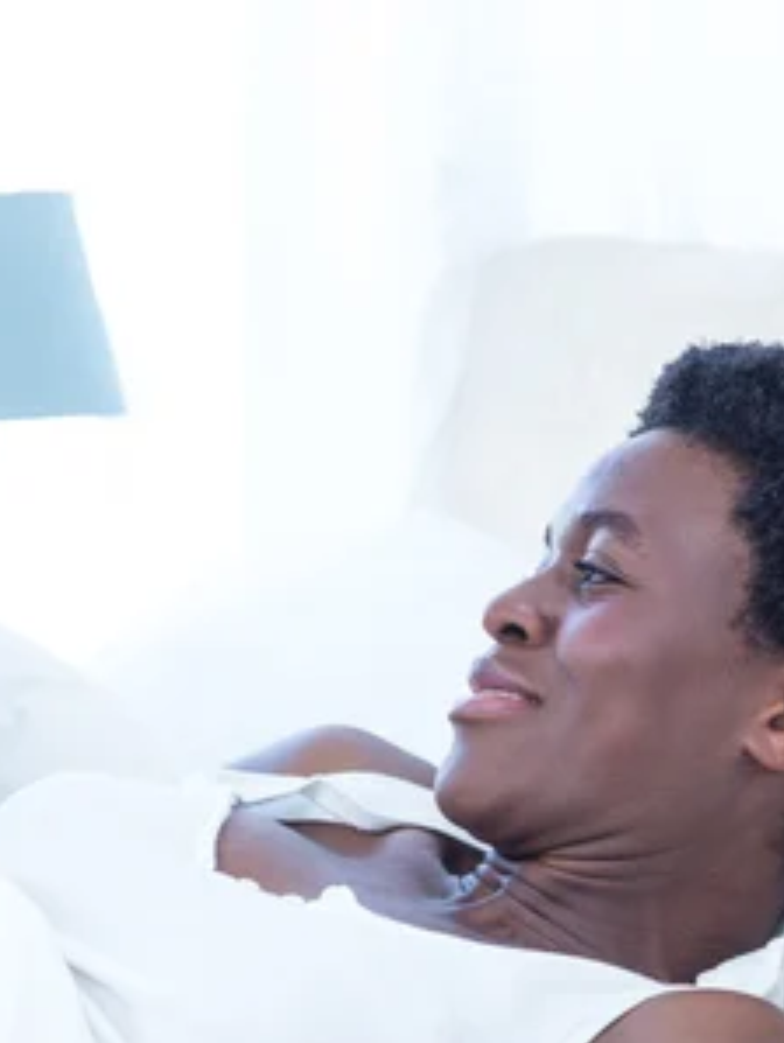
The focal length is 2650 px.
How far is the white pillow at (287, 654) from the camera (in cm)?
222.1
